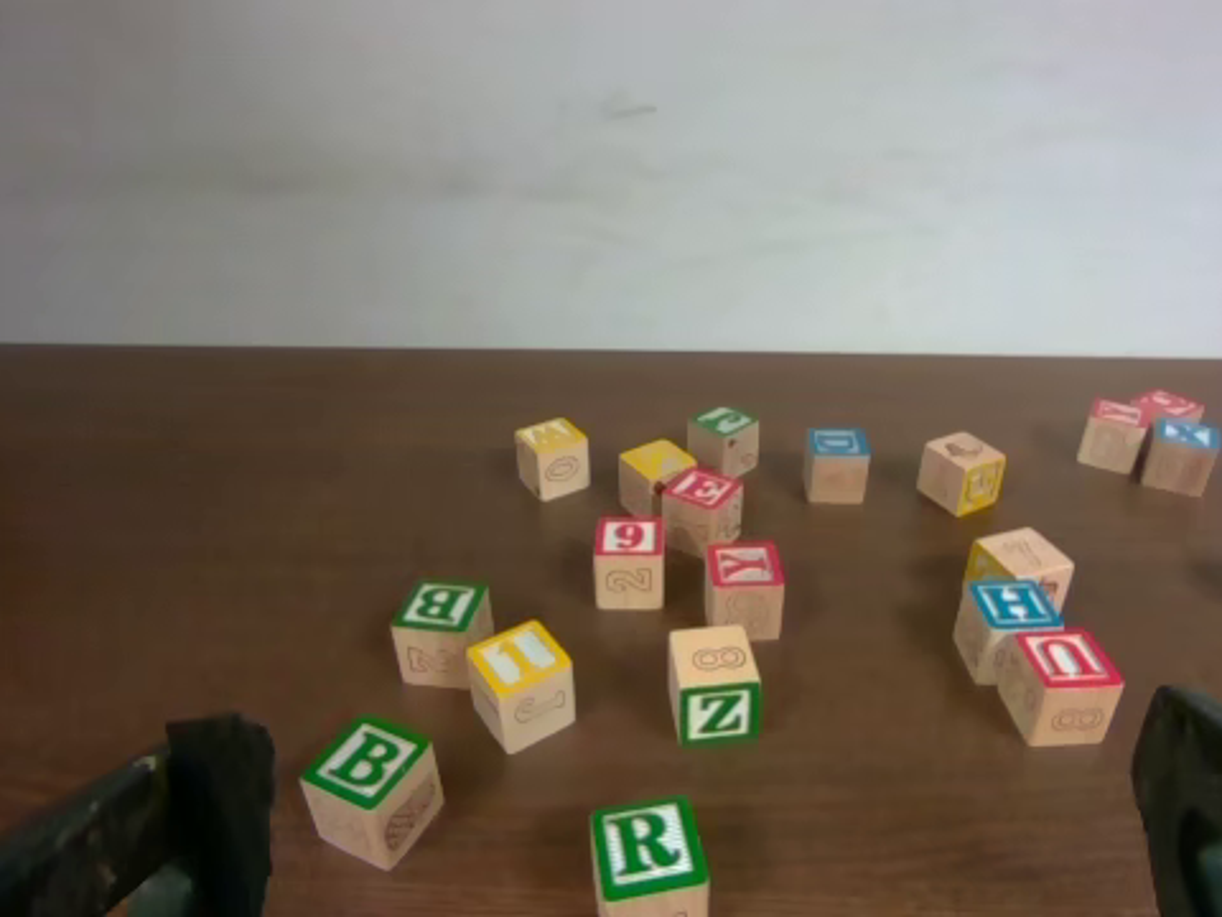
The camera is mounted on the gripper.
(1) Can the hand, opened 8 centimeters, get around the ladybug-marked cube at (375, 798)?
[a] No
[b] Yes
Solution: b
